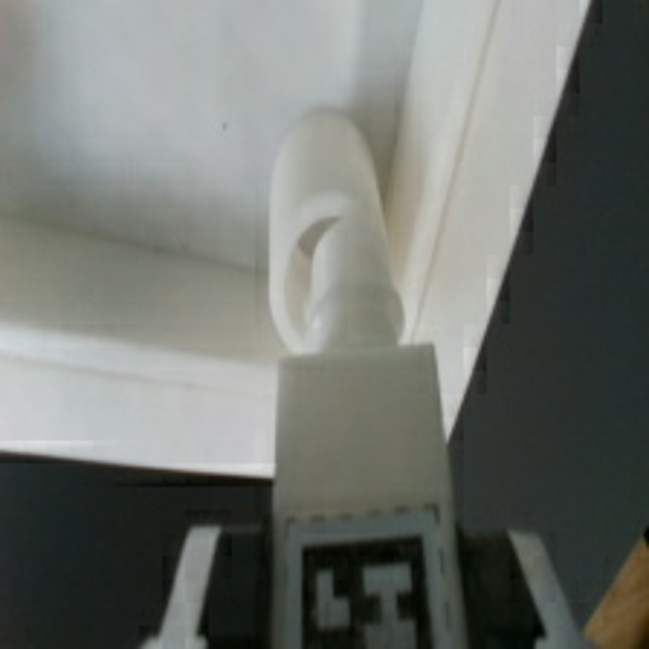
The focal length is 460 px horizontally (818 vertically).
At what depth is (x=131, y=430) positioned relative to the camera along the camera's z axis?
0.134 metres

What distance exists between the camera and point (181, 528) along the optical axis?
0.196 m

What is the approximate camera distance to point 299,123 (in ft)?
0.430

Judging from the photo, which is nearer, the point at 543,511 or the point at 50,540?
the point at 50,540

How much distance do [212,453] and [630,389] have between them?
17.2 cm

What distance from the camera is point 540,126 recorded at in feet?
0.366

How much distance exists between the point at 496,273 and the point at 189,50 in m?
0.090

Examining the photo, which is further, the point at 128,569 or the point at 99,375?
the point at 128,569

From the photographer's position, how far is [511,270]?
6.40 inches

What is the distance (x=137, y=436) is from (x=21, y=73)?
6.2 cm

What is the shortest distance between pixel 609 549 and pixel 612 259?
118mm

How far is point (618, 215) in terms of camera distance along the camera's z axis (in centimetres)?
15.9

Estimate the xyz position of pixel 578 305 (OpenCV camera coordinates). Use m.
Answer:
(0.093, -0.003, 0.173)

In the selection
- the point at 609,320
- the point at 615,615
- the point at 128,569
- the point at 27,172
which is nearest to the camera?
the point at 27,172

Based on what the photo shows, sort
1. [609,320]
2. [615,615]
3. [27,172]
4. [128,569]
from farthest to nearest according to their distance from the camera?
[615,615] → [128,569] → [609,320] → [27,172]

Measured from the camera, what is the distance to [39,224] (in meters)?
0.135

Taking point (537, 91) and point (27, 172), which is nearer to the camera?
point (537, 91)

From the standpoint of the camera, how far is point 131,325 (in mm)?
126

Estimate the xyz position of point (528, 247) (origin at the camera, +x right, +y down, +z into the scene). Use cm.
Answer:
(6.9, -1.4, 16.0)

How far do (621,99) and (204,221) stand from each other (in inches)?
5.13

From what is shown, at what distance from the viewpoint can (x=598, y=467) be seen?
0.697ft

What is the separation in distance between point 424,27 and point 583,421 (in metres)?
0.133

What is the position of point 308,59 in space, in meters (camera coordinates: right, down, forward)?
(-0.006, -0.040, 0.126)
